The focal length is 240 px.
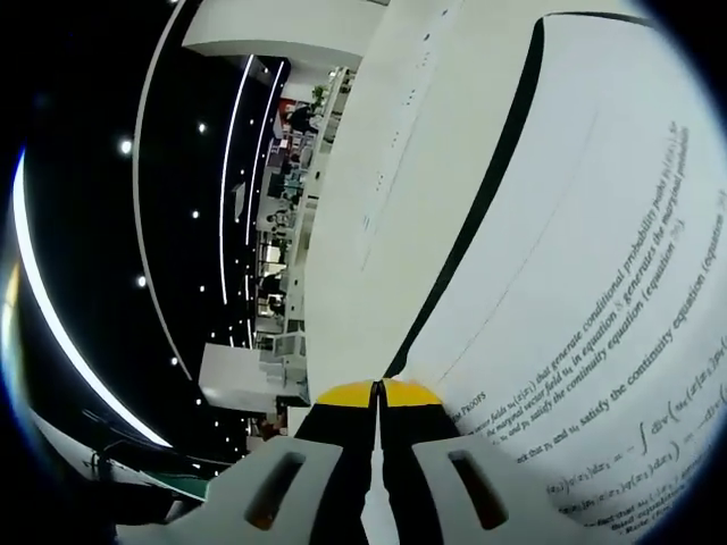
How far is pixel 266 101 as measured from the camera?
4.479 m

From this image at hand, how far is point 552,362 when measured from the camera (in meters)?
0.045

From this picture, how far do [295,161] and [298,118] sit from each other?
0.877m

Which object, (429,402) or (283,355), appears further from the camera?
(283,355)

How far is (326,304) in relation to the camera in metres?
0.395

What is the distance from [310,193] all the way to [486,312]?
221.3 centimetres

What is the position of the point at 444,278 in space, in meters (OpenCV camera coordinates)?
(0.033, 0.001, 0.107)

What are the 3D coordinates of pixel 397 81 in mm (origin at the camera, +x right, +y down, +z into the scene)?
(27, -221, 202)

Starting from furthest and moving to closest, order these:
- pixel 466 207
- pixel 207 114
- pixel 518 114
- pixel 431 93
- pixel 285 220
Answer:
1. pixel 285 220
2. pixel 207 114
3. pixel 431 93
4. pixel 466 207
5. pixel 518 114

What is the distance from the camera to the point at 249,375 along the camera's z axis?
3642 millimetres

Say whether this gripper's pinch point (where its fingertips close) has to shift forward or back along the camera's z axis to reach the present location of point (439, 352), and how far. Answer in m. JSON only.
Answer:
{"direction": "back", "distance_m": 0.034}

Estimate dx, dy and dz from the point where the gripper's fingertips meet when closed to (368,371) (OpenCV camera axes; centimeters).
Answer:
(-0.8, 1.6, 6.1)

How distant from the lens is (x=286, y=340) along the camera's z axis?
2912 mm

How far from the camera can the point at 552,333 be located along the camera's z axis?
0.046m

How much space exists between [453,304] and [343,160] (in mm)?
420

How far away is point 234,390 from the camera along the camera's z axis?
335.8cm

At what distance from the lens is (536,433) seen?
0.141ft

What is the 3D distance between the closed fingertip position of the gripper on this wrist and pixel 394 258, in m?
0.086

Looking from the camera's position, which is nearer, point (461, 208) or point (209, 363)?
point (461, 208)

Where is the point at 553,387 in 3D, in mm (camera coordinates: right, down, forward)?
(45, 28, 43)

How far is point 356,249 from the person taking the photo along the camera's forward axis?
26.0cm

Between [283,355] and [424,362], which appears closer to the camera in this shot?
[424,362]

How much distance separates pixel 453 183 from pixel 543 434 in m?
0.112

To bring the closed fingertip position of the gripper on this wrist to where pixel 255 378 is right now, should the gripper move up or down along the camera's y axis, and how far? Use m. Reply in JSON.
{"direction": "down", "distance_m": 1.746}

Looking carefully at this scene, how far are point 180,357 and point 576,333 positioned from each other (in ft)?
14.683

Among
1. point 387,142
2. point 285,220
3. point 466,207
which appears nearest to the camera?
point 466,207

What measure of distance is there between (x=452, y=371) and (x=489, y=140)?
98 millimetres
